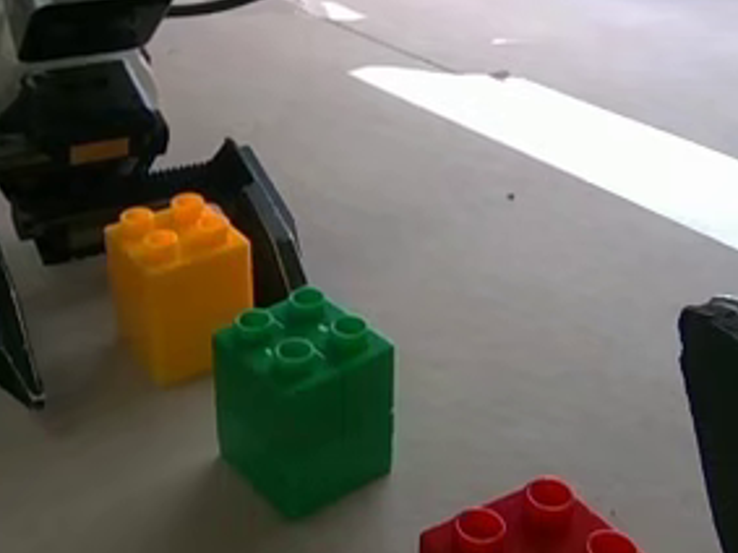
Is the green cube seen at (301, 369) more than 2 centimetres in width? Yes.
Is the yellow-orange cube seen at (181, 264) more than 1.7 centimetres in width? Yes.
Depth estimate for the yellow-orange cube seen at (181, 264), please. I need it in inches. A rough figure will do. 11 inches from the camera.
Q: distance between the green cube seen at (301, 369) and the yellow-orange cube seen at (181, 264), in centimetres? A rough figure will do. Roughly 6 centimetres in a straight line.
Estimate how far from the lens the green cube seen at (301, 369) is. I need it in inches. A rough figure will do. The depth is 9 inches.
